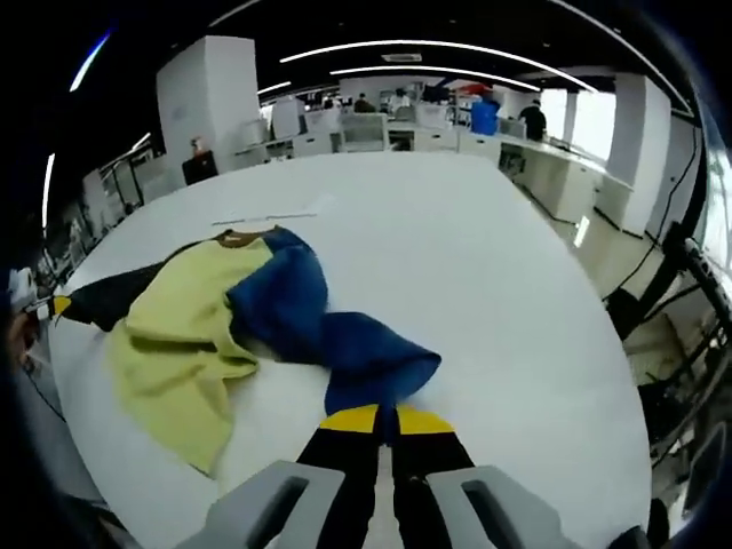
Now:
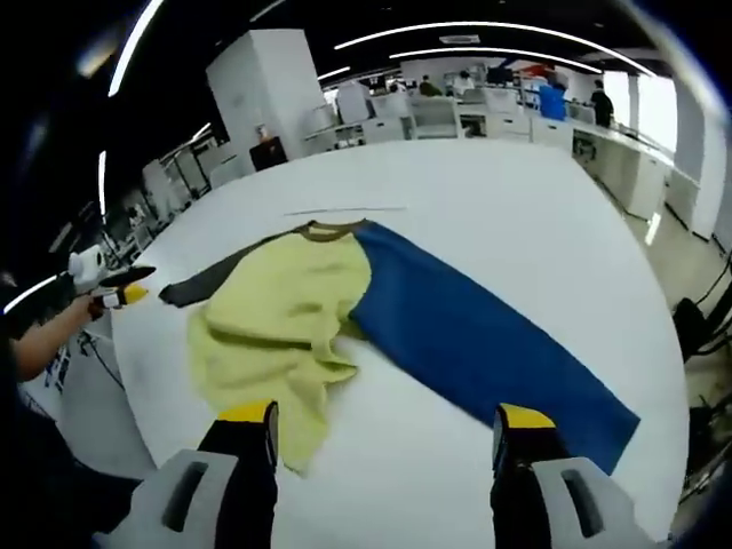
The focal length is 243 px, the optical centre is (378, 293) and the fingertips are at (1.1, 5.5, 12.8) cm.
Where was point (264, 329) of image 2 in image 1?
[174, 332]
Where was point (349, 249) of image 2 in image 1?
[257, 254]
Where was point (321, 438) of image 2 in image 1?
[226, 437]
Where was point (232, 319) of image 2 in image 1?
[147, 323]
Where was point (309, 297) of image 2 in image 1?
[216, 299]
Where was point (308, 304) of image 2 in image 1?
[214, 306]
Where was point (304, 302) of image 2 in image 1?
[211, 304]
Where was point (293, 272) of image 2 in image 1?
[205, 277]
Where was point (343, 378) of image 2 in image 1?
[244, 373]
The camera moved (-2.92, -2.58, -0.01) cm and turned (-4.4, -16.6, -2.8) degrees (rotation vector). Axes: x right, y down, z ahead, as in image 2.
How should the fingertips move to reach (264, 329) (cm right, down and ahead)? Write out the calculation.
In image 1: (174, 332)
Lens distortion: too large to triangulate
Estimated depth ≈ 26.2 cm
Right of the camera ≈ -13.4 cm
Down from the camera ≈ 4.3 cm
From the fingertips = (right, down, depth) - fingertips = (-13.4, 4.3, 26.2) - (1.1, 5.5, 12.8) = (-14.5, -1.2, 13.4) cm
Is that point where the fingertips would close? no
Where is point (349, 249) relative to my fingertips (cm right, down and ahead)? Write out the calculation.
In image 1: (257, 254)
Lens distortion: too large to triangulate
Estimated depth ≈ 33.9 cm
Right of the camera = (x - centre x) * depth / focal length = (349 - 378) * 33.9 / 243 = -4.0 cm
Down from the camera = (y - centre y) * depth / focal length = (249 - 293) * 33.9 / 243 = -6.1 cm
From the fingertips = (right, down, depth) - fingertips = (-4.0, -6.1, 33.9) - (1.1, 5.5, 12.8) = (-5.1, -11.6, 21.1) cm
Is that point where the fingertips would close? no
